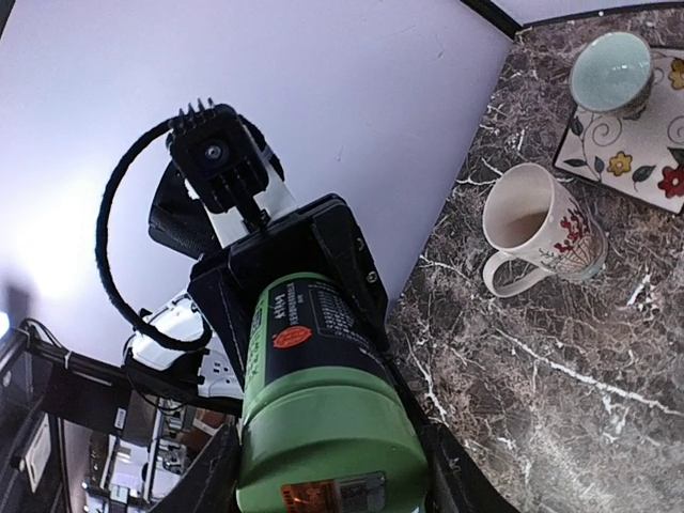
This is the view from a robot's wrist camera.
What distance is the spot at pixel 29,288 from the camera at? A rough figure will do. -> About 23 in from the camera.
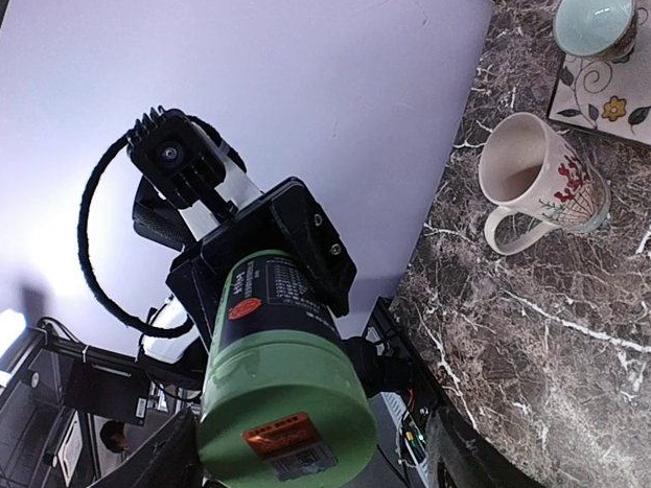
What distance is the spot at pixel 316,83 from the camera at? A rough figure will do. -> About 23 in from the camera.
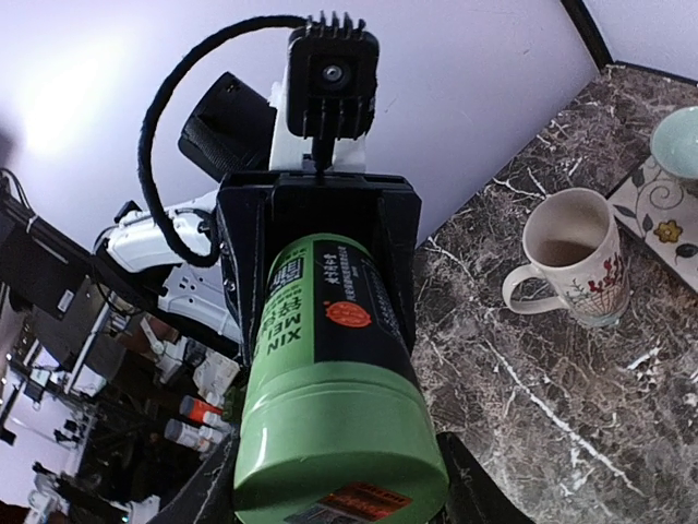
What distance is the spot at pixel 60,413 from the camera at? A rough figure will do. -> About 101 in from the camera.
